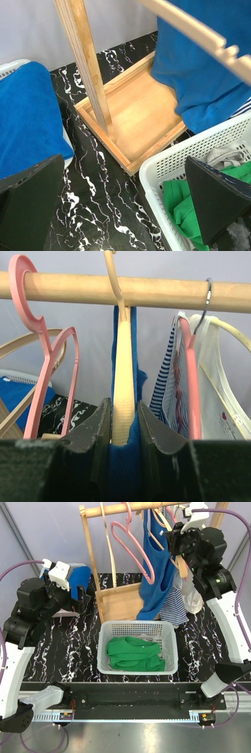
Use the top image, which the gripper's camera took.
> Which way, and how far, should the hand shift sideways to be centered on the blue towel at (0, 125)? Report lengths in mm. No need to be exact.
It's 285 millimeters to the left.
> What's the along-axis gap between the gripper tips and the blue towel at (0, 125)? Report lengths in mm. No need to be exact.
238 millimeters forward.
